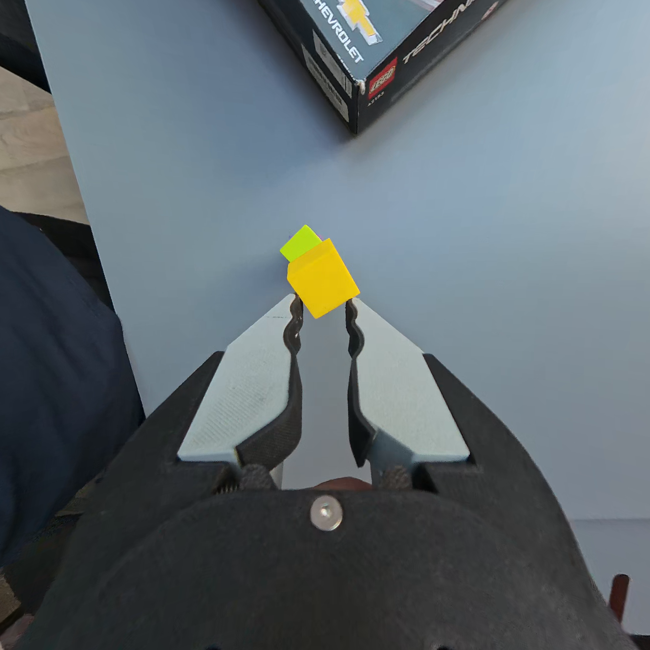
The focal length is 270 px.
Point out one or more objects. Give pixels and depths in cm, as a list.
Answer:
- printed box (366,45): 16.0 cm
- clamped yellow block (322,278): 12.2 cm

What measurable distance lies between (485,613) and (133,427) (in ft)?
1.244

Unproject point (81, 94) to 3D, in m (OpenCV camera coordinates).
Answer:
(-0.222, -0.210, 0.248)

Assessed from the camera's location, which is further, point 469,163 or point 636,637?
point 636,637

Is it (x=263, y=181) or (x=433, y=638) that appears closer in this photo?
(x=433, y=638)

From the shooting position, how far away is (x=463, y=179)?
0.235 metres

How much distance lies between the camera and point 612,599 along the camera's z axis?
39.0cm

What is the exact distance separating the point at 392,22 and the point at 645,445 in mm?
423

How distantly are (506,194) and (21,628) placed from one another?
8.348 ft

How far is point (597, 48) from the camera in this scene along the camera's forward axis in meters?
0.206

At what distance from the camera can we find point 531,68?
21.3cm

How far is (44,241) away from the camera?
0.260 metres

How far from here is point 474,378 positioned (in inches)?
10.80

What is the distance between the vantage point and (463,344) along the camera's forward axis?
267 mm

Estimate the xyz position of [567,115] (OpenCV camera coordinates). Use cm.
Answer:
(19.3, -16.7, 21.7)

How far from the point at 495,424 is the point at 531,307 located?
23.9 cm

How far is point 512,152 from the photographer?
0.744ft

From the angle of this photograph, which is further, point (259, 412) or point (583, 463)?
point (583, 463)
